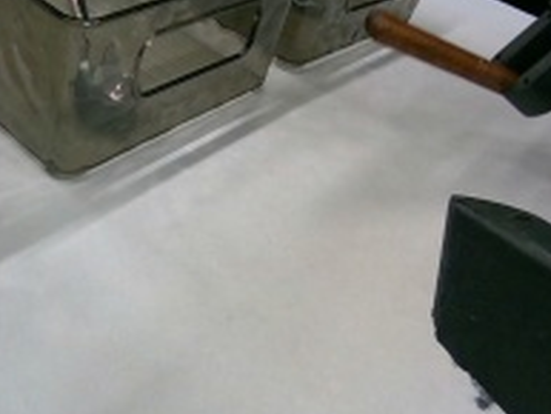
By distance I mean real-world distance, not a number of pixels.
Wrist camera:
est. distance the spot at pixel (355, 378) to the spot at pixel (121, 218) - 4.3 in.
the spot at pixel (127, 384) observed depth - 7.9 in.
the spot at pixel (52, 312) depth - 8.3 in.
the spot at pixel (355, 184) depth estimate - 12.5 in.
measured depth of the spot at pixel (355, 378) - 9.1 in.
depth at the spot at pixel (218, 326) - 9.0 in.
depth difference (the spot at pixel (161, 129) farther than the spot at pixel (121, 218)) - 1.6 in.
